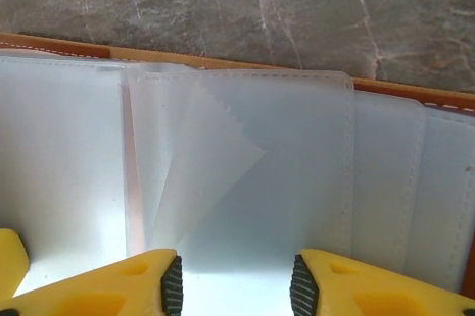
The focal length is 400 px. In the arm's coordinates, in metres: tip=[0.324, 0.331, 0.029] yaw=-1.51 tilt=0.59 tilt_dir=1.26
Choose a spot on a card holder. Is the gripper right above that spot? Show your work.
Card holder: pixel (244, 170)
Spot straight below the gripper: (244, 260)
Gap right in the picture: about 0.000 m
Gap up in the picture: about 0.023 m
Picture right, in the arm's axes = (cos(yaw), sin(yaw)) = (cos(-1.51), sin(-1.51)) = (0.061, -0.998)
Picture up, in the arm's axes = (-sin(yaw), cos(yaw)) = (0.998, 0.061)
Move = gap right * picture right + gap up * picture up = 0.000 * (0.061, -0.998) + 0.023 * (0.998, 0.061) = (0.023, 0.001) m
New position = tip + move = (0.324, 0.331) + (0.023, 0.001) = (0.347, 0.332) m
Distance to move = sqrt(0.023^2 + 0.001^2) = 0.023 m
Lined up (within 0.02 m)? 0.023 >= 0.02, so no
